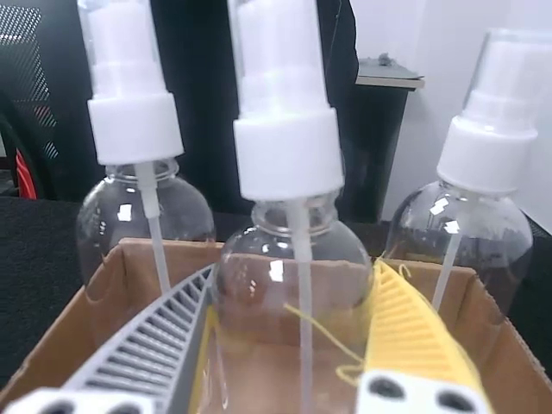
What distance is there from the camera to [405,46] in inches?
56.42

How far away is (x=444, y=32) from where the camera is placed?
4.425 feet

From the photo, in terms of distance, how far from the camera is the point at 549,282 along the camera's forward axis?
26.1 cm
